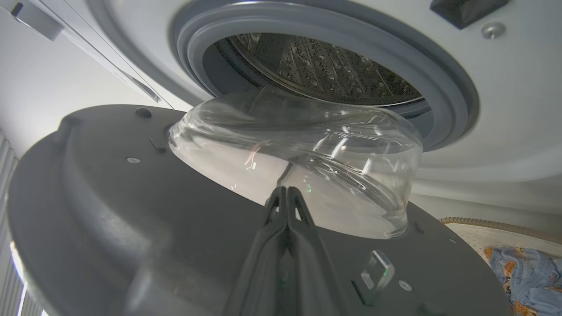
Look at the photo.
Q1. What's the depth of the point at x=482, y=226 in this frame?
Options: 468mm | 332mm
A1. 332mm

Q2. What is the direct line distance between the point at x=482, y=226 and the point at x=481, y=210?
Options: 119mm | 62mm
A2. 62mm

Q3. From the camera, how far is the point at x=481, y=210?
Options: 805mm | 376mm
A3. 376mm

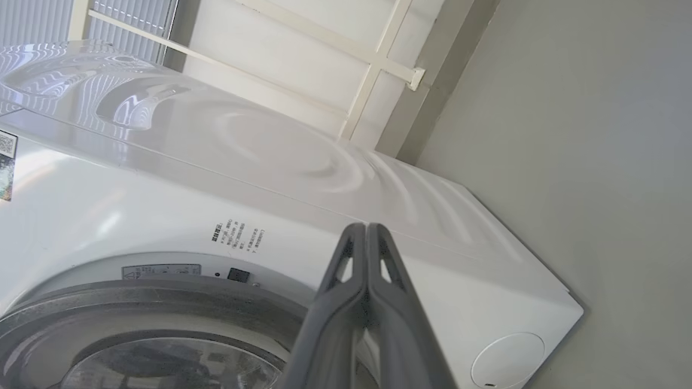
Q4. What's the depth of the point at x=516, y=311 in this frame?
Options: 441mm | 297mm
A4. 441mm

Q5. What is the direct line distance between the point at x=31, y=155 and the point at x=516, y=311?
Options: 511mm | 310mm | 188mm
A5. 511mm

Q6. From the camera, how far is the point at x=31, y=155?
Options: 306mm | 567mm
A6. 306mm

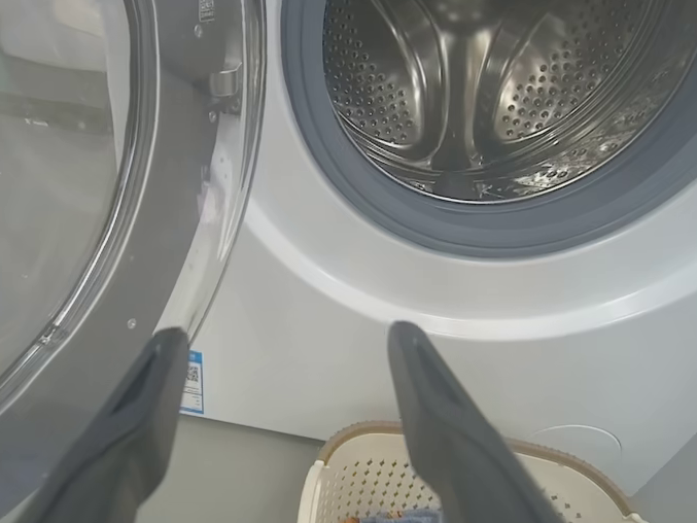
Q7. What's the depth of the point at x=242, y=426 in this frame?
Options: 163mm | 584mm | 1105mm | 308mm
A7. 584mm

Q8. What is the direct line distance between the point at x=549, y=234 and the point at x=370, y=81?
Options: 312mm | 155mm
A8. 312mm

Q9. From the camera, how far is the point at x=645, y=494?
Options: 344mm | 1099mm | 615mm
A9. 615mm

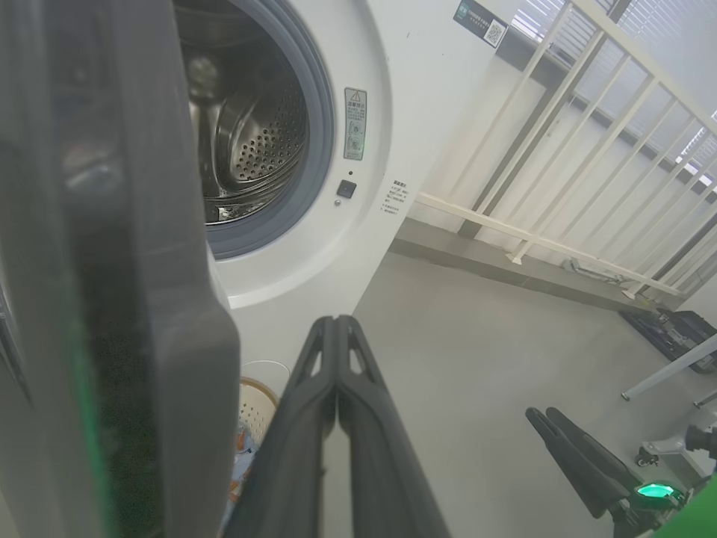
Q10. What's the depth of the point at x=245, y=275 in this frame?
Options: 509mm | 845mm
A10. 509mm

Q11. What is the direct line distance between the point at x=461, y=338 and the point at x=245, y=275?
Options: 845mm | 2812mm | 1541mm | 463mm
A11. 845mm

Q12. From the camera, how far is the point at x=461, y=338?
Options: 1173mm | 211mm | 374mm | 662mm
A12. 1173mm

